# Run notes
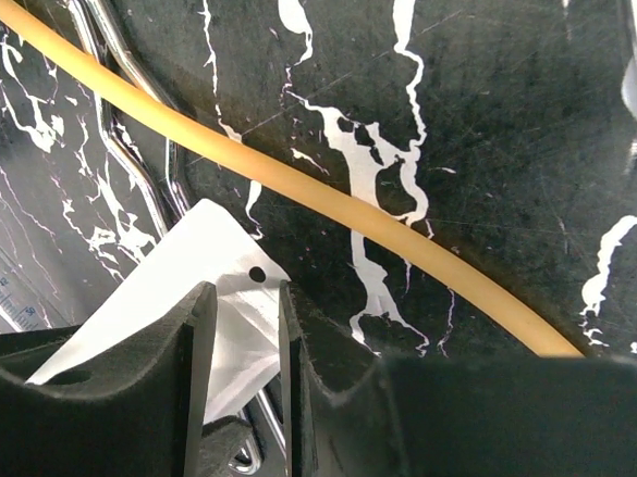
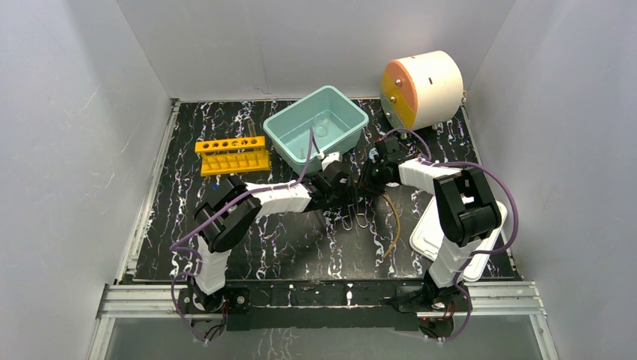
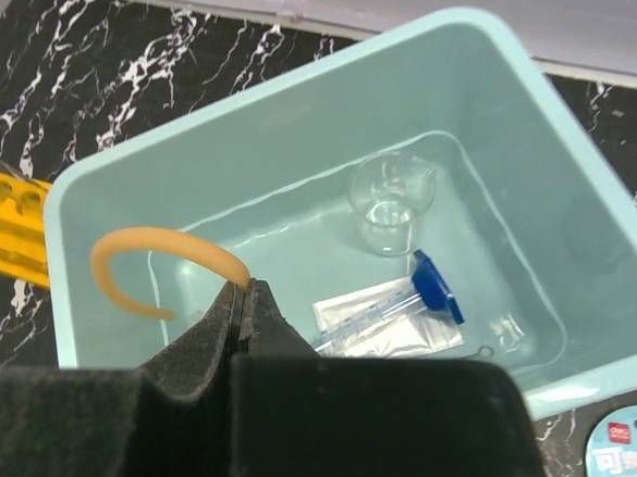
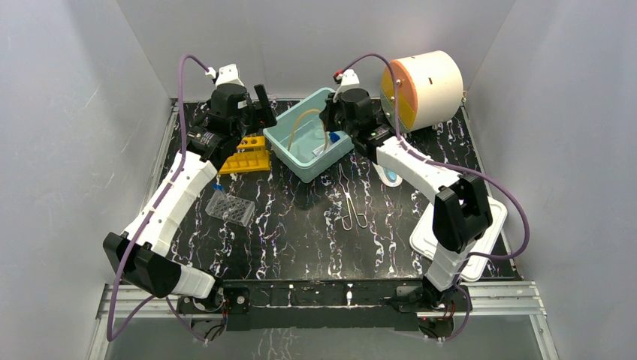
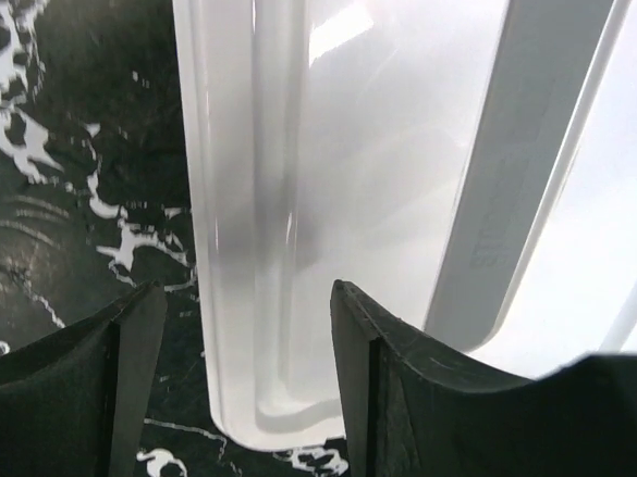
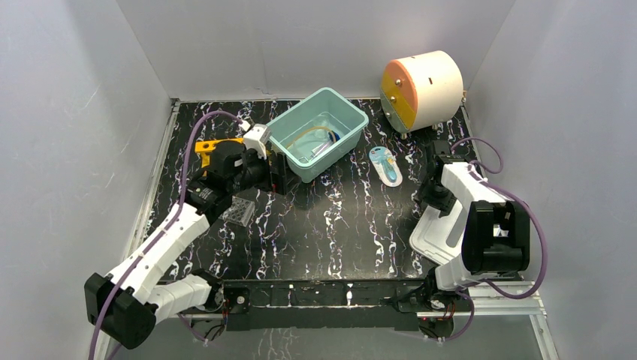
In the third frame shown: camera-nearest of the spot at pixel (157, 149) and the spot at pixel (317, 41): The spot at pixel (157, 149)
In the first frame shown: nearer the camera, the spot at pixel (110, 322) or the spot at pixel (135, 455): The spot at pixel (135, 455)
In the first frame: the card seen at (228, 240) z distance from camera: 148 mm
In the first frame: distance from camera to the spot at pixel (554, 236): 106 mm
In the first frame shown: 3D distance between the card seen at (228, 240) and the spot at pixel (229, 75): 52 mm
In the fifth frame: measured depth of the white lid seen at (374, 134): 153 mm
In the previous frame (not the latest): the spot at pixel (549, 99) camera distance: 158 mm
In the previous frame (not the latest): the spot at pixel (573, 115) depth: 162 mm
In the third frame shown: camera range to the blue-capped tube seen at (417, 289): 333 mm
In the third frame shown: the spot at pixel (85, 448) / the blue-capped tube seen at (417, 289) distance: 316 mm
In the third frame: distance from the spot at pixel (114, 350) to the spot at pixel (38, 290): 209 mm
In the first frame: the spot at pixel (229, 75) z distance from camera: 120 mm
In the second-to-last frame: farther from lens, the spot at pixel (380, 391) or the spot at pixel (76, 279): The spot at pixel (76, 279)
